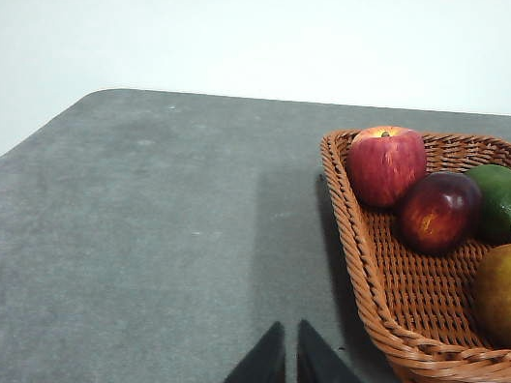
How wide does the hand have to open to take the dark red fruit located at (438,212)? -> Somewhere near 6.9 cm.
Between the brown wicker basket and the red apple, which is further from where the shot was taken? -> It's the red apple.
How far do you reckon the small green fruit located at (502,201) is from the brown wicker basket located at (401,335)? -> About 19.4 cm apart.
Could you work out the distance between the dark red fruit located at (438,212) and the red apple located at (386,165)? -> roughly 6.6 cm
